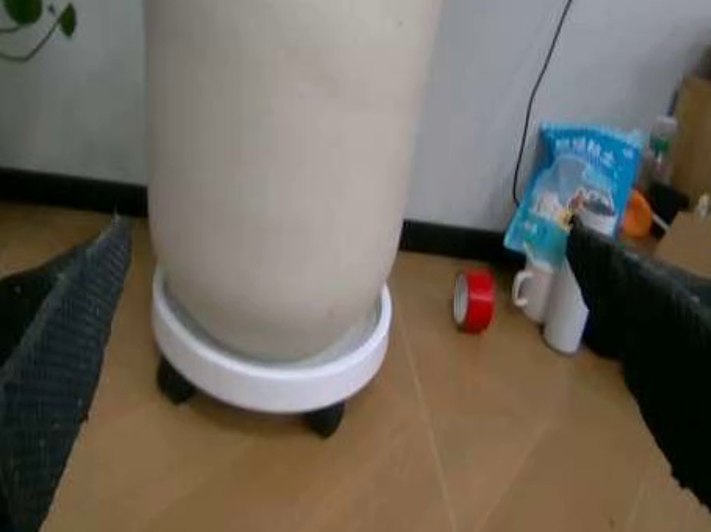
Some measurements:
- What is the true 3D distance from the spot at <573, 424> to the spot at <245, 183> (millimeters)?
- roughly 653 millimeters
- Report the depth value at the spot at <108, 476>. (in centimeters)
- roughly 64.1 centimeters
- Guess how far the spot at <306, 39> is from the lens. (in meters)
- roughly 0.524 meters
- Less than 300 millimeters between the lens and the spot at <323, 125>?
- no
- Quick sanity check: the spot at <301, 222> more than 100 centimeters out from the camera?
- no
